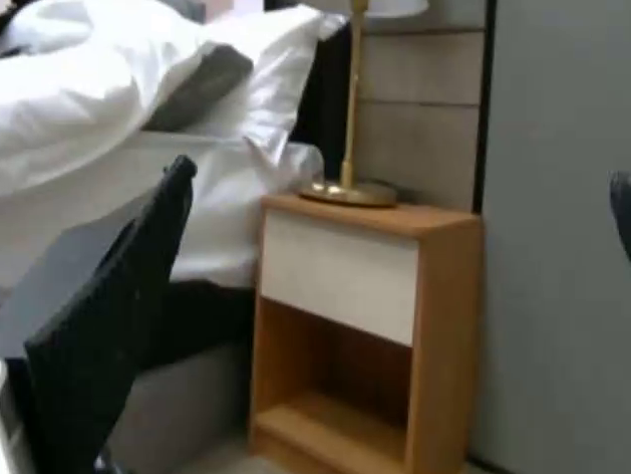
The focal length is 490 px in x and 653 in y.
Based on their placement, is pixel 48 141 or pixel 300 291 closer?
pixel 48 141

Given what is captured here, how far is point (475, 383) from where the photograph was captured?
41.23 inches

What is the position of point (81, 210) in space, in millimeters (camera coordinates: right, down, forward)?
(-353, -32, 781)

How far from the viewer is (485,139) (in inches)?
39.70

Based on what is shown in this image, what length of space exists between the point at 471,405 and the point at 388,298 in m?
0.347

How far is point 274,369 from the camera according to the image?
1097 millimetres

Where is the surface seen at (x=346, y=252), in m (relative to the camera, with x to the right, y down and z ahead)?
(0.059, 0.021, 0.905)

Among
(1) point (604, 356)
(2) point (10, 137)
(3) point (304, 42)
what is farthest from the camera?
(3) point (304, 42)

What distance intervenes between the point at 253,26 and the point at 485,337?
765 millimetres

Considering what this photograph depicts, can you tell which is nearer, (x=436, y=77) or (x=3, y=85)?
(x=3, y=85)

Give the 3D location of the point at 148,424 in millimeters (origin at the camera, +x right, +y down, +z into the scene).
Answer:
(-299, 253, 936)

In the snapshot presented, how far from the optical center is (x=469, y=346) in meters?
1.013

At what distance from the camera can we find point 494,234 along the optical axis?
100.6cm

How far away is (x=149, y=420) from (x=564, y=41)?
0.947 metres

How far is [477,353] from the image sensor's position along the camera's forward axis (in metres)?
1.040

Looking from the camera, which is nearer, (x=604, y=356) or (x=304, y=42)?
(x=604, y=356)

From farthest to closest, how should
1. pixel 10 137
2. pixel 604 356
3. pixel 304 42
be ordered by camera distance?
pixel 304 42 > pixel 604 356 > pixel 10 137

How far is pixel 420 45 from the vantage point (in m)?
1.091

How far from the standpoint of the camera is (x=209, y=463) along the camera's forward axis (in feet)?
3.271

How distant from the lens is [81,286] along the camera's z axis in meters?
0.088

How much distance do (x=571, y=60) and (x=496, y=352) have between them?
1.546 feet

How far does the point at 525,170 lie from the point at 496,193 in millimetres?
72

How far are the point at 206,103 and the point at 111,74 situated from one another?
28.3cm
